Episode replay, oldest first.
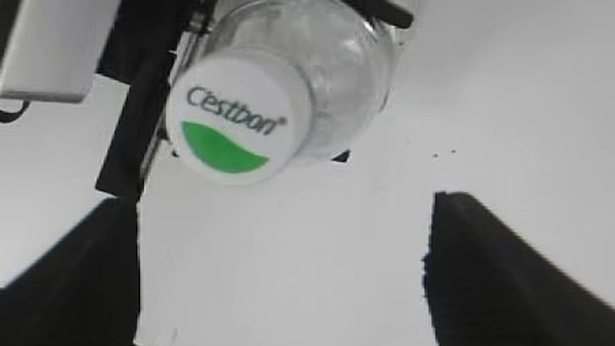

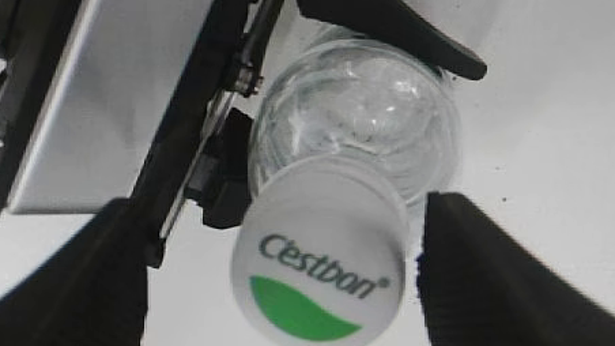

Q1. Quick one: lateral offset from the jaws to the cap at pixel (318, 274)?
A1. 0.6 cm to the right

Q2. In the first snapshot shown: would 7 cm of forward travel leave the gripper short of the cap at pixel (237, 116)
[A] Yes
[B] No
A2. [B] No

